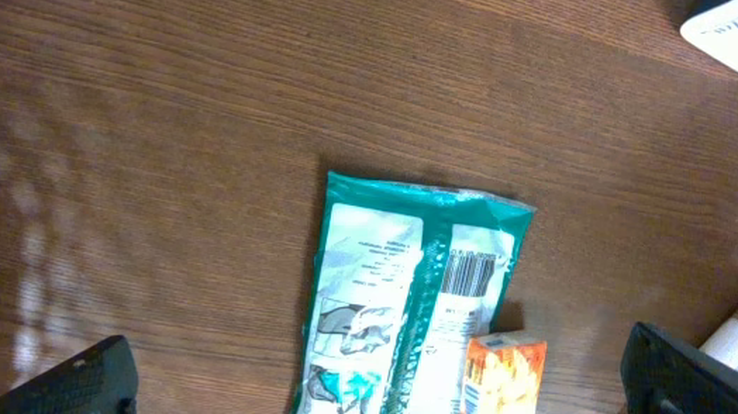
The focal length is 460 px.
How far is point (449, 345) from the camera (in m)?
0.317
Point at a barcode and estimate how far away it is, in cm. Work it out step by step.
Location: (472, 266)
Opposite edges: (466, 295), (472, 253)
Size in pixels = sqrt((472 - 466)^2 + (295 - 253)^2) = 42 px
True size ≈ 2.9 cm
Distance from the camera = focal length * true size / size in pixels = 460 * 2.9 / 42 = 31.8 cm
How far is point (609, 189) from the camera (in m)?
0.327
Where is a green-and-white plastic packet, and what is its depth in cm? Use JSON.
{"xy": [418, 248], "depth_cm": 29.7}
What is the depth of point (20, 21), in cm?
26.5
